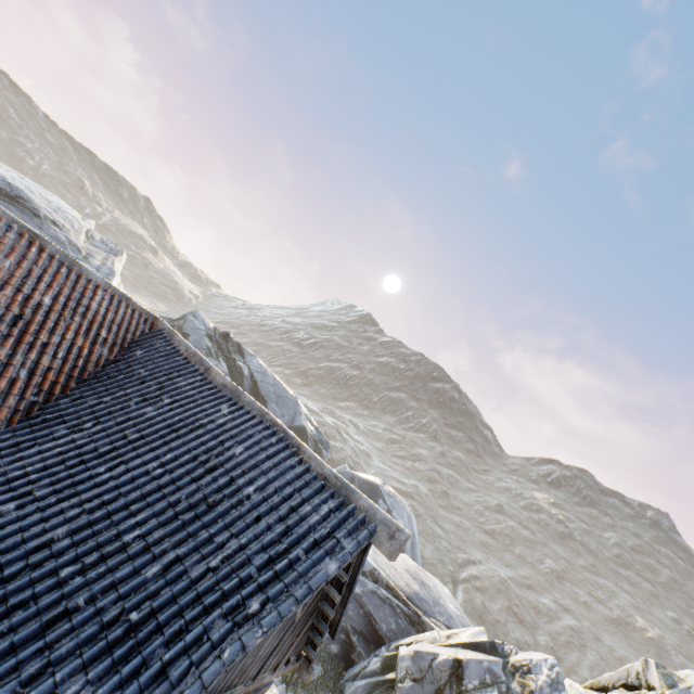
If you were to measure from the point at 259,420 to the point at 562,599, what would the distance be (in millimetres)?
60153

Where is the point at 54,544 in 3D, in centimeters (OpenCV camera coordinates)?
(-340, 230, 403)

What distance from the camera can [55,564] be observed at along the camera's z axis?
3807 millimetres

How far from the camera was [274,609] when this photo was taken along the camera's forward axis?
3.66 metres

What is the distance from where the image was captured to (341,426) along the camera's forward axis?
58438 millimetres

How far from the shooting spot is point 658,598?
2518 inches

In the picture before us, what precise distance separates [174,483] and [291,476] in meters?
1.64

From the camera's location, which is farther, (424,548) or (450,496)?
(450,496)

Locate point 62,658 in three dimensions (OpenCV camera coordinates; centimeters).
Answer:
(-260, 284, 317)

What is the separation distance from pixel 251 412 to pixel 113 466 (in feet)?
7.04

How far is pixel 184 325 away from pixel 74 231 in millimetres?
8101

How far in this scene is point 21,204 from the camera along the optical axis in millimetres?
18203

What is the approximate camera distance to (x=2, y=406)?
5422 mm

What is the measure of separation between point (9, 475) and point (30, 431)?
2.84 ft

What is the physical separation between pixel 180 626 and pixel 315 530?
1.68 m

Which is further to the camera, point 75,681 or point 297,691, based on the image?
point 297,691

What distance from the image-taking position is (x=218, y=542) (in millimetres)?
4203

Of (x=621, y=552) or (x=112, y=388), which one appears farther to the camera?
(x=621, y=552)

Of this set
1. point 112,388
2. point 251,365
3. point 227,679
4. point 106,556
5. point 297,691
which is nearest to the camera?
point 106,556

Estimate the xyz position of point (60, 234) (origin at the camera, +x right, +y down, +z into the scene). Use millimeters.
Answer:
(-15911, -6226, 19250)

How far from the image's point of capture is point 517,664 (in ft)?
34.7

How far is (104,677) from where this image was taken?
10.2 ft

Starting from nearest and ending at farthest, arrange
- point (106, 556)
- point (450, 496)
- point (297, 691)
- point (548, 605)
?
point (106, 556)
point (297, 691)
point (548, 605)
point (450, 496)
